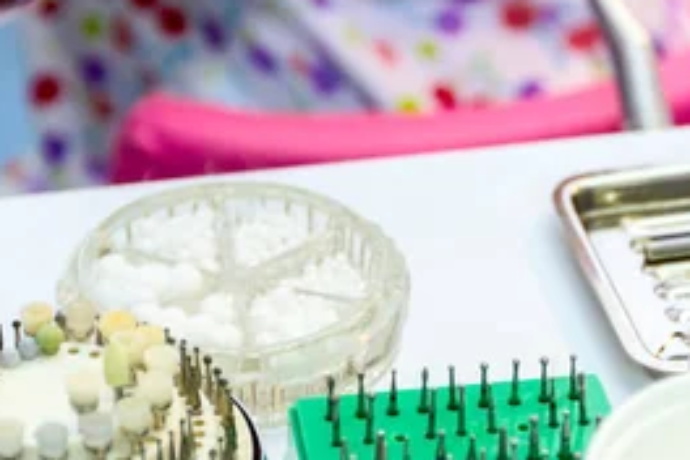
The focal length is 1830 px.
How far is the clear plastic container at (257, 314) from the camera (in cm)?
55.6
